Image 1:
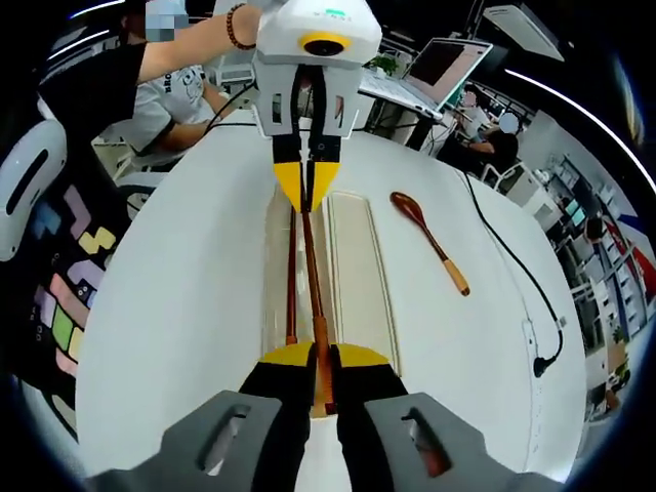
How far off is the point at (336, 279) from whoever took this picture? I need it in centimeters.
Seen from the camera, the point at (336, 279) lies at a depth of 20.3 cm.

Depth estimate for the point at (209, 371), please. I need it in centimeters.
From the viewpoint of this photo, the point at (209, 371) is 12.6 cm away.

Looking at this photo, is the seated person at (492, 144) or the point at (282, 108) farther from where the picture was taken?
Between the seated person at (492, 144) and the point at (282, 108), the more distant from the lens is the seated person at (492, 144).

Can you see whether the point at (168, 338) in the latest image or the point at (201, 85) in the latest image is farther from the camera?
Depth comparison of the point at (168, 338) in the latest image and the point at (201, 85) in the latest image: the farther is the point at (201, 85) in the latest image.

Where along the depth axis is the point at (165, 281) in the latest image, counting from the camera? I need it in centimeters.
The estimated depth of the point at (165, 281) in the latest image from the camera is 15.6 cm.

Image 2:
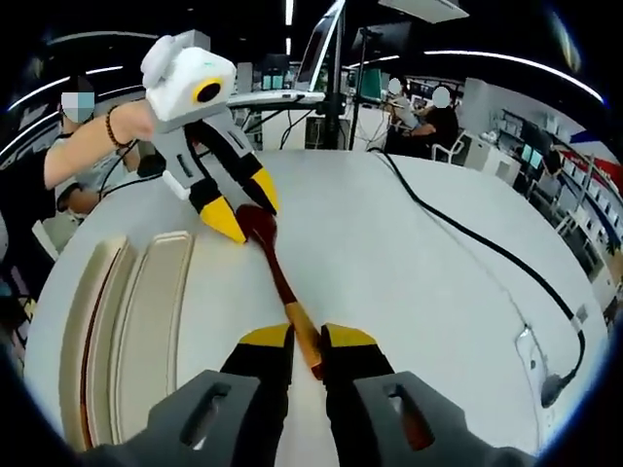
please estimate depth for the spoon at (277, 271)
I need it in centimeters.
The spoon at (277, 271) appears at a camera distance of 15.2 cm.

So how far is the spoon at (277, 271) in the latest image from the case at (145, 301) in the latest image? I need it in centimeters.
The segment joining the spoon at (277, 271) in the latest image and the case at (145, 301) in the latest image has a length of 11.9 cm.

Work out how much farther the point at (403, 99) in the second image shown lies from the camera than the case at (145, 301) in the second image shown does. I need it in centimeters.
Behind the case at (145, 301) in the second image shown, at a greater camera distance, sits the point at (403, 99) in the second image shown, by 166.4 cm.

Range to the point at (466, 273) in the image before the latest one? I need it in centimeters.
The picture puts the point at (466, 273) in the image before the latest one at a depth of 25.7 cm.

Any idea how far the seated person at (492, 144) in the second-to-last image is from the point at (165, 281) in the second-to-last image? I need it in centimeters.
The 3D distance between the seated person at (492, 144) in the second-to-last image and the point at (165, 281) in the second-to-last image comes to 239.1 cm.

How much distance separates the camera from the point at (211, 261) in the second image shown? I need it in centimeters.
The camera sees the point at (211, 261) in the second image shown at a depth of 16.6 cm.

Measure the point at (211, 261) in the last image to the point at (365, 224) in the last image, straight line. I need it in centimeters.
Straight-line distance, the point at (211, 261) in the last image to the point at (365, 224) in the last image: 16.0 cm.

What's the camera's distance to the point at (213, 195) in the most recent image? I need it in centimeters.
Looking through the camera, the point at (213, 195) in the most recent image is about 16.1 cm away.

